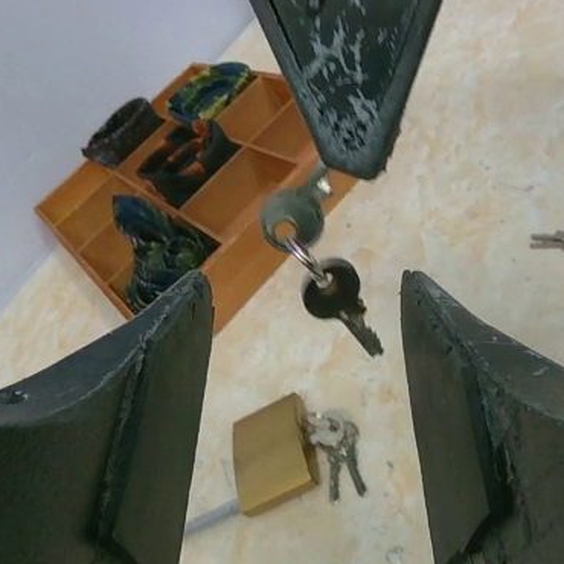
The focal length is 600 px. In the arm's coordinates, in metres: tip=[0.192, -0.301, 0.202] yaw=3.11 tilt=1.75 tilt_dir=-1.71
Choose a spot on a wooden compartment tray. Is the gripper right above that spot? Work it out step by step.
Wooden compartment tray: at (273, 157)
Going straight down, the gripper lands at: (530, 559)
Gap right in the image ≈ -0.105 m
Gap up in the image ≈ 0.304 m
Image right, in the arm's axes = (cos(yaw), sin(yaw)) = (cos(3.11), sin(3.11)) = (-1.000, 0.032)
Image up, in the arm's axes = (-sin(yaw), cos(yaw)) = (-0.032, -1.000)
Move = gap right × image right + gap up × image up = -0.105 × (-1.000, 0.032) + 0.304 × (-0.032, -1.000) = (0.095, -0.307) m
Target = tip + move = (0.192, -0.301) + (0.095, -0.307) = (0.287, -0.608) m
Length of the move = √(0.095² + (-0.307)²) = 0.321 m
Lined up (within 0.02 m)? 0.321 ≥ 0.02, so no
